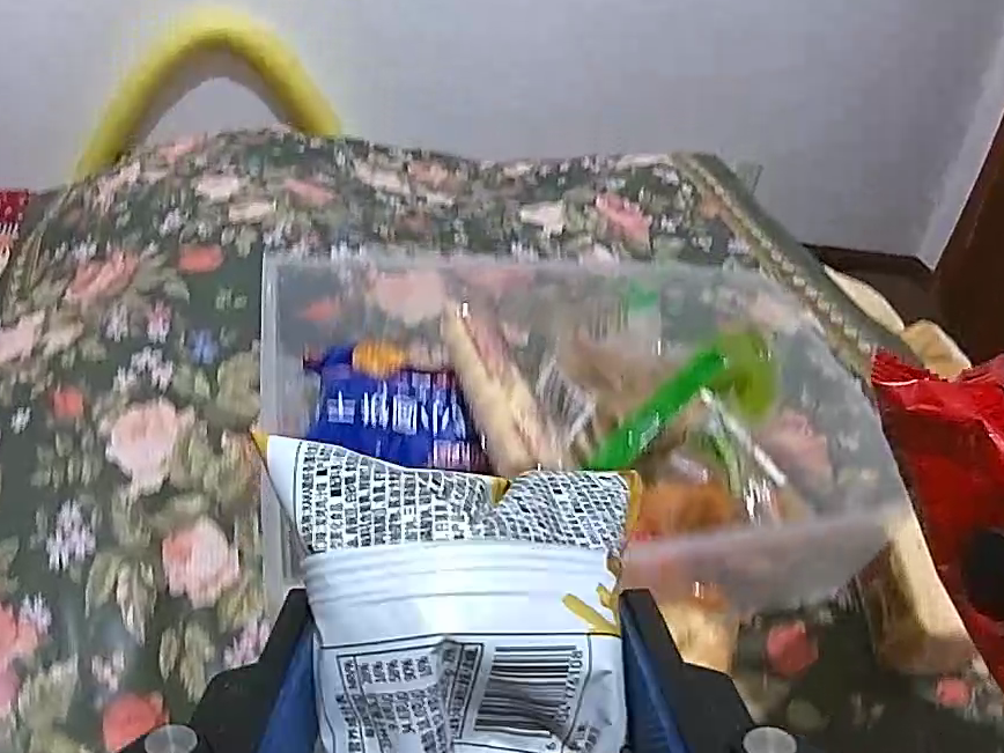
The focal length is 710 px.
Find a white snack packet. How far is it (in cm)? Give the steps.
Position in the image: (463, 596)
Endpoints: (315, 622), (618, 631)
Apparent span = √((618 − 315)² + (631 − 622)²) = 303 px
Actual span ≈ 4.3 cm
Distance = focal length × actual span / apparent span = 710 × 4.3 / 303 = 10.1 cm
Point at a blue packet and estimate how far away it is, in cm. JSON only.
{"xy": [379, 407], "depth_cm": 26.3}
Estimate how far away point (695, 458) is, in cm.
26.4
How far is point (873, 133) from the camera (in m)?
1.651
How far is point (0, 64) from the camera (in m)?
1.002
